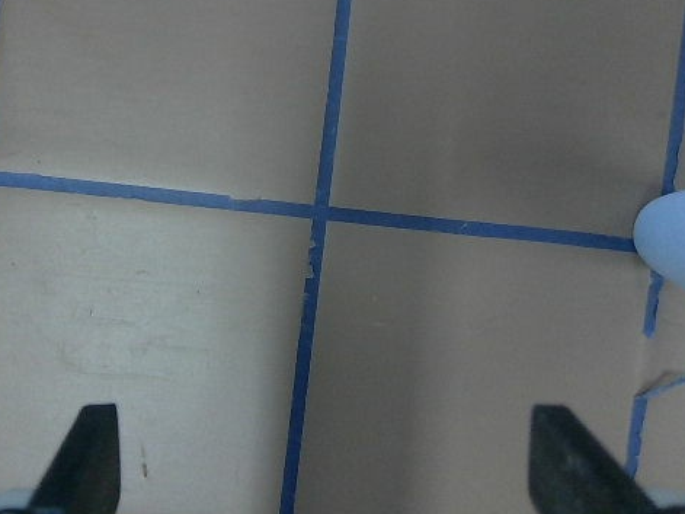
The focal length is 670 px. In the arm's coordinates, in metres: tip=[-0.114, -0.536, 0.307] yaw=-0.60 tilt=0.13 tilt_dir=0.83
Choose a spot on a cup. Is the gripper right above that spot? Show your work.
Cup: pixel (681, 226)
Spot straight below the gripper: (281, 266)
Offset right in the image ≈ 0.242 m
Offset up in the image ≈ 0.027 m
Image right, in the arm's axes = (cos(yaw), sin(yaw)) = (cos(-0.60), sin(-0.60)) = (0.825, -0.565)
Image up, in the arm's axes = (-sin(yaw), cos(yaw)) = (0.565, 0.825)
Move = offset right · image right + offset up · image up = 0.242 · (0.825, -0.565) + 0.027 · (0.565, 0.825) = (0.215, -0.114) m
New position = tip + move = (-0.114, -0.536) + (0.215, -0.114) = (0.101, -0.650) m
Length of the move = √(0.215² + (-0.114)²) = 0.243 m
Lined up (within 0.02 m)? 0.243 ≥ 0.02, so no
